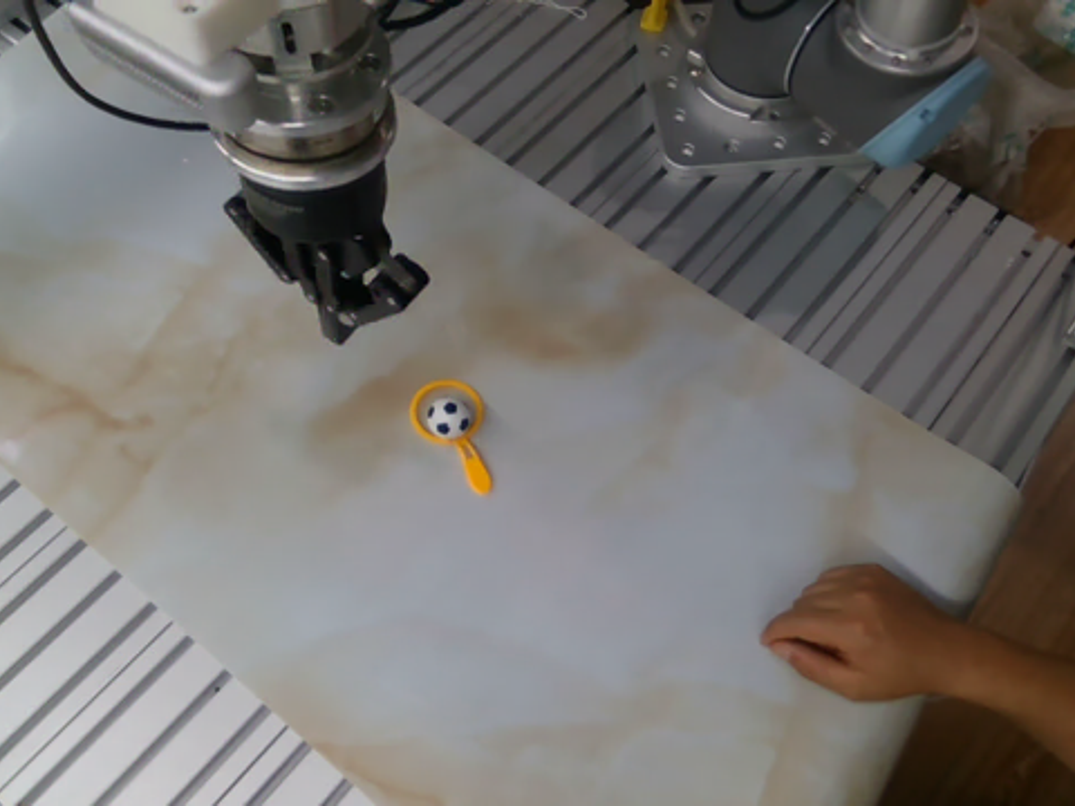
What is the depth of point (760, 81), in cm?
97.1
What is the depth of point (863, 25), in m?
0.83
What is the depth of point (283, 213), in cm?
51.0
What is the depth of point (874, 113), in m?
0.87
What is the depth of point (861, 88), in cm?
86.0
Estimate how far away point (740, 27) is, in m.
0.94
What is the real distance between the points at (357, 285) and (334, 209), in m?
0.10
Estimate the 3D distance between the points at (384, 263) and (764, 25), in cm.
52.4
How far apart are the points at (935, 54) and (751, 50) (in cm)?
17.9
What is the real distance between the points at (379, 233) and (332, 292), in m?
0.05
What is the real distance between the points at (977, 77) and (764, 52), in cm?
18.4
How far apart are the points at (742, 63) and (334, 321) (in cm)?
53.0
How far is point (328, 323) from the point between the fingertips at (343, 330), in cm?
2.1
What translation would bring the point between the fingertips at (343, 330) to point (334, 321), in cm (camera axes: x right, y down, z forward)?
0.1, -0.3, -2.9
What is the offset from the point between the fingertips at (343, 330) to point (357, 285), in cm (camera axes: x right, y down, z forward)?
1.7, -2.3, -4.5
